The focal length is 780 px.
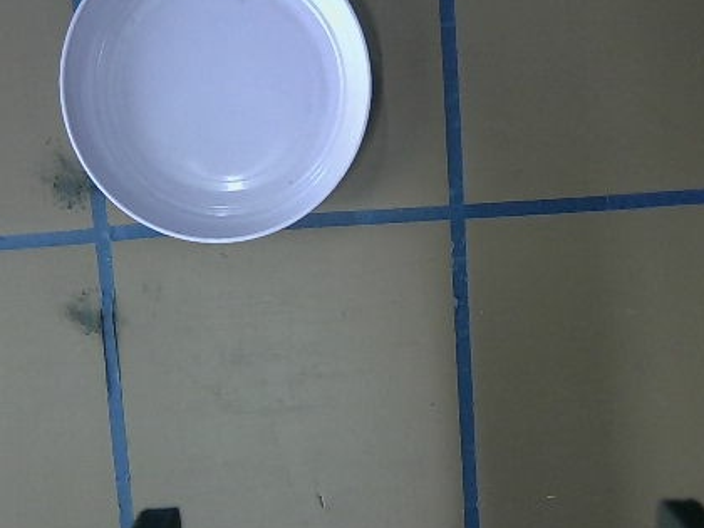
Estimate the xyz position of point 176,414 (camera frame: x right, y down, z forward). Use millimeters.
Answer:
(-121, 104, 540)

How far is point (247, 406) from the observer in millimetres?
536

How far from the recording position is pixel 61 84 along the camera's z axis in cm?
48.7

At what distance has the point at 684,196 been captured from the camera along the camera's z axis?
0.501m

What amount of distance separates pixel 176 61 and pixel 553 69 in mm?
246

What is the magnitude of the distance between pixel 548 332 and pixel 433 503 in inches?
5.58

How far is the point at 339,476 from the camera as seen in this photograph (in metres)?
0.538

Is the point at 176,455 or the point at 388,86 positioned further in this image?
the point at 176,455

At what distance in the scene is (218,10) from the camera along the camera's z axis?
1.638ft

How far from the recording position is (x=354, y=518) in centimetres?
54.2

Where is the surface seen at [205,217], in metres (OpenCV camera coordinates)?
(-0.096, -0.031, 0.508)

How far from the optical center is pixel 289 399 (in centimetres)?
53.4

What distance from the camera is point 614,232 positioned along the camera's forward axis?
50.6 cm

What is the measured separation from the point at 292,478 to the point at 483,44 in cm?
31.9

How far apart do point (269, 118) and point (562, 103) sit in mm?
191

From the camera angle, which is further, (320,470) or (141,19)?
(320,470)

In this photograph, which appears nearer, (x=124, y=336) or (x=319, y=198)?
(x=319, y=198)

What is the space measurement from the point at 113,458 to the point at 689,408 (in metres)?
0.395

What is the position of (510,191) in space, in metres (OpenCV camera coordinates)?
(0.104, -0.047, 0.507)

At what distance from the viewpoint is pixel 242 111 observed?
0.508m

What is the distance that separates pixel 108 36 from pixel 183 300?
0.180 metres
